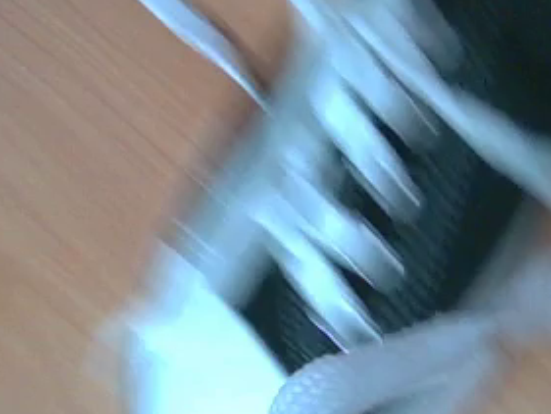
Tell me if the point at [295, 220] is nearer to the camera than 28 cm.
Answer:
Yes.
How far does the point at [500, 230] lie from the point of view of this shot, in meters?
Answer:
Relative to the camera, the point at [500, 230] sits at a depth of 0.174 m.
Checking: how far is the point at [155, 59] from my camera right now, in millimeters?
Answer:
The point at [155, 59] has a depth from the camera of 273 mm.
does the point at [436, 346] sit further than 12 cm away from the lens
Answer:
Yes.
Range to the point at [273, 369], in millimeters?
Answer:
From where the picture was taken, the point at [273, 369] is about 190 mm away.
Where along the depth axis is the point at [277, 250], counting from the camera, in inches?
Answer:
The distance from the camera to the point at [277, 250] is 7.5 in.
